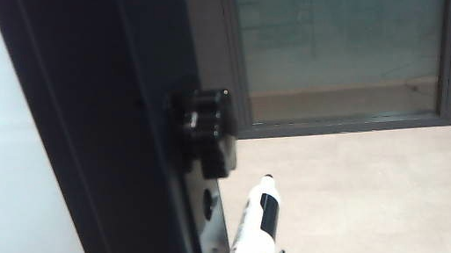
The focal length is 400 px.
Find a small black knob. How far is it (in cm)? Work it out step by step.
Pixel: (210, 123)
Edges: (210, 90), (210, 177)
Span in the image = 177 - 90 = 87 px
Physical span ≈ 2.1 cm
Distance from the camera = focal length × physical span / span in the image = 400 × 2.1 / 87 = 9.7 cm
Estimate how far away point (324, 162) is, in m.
1.930
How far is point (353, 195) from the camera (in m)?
1.655
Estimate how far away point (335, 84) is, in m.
2.108
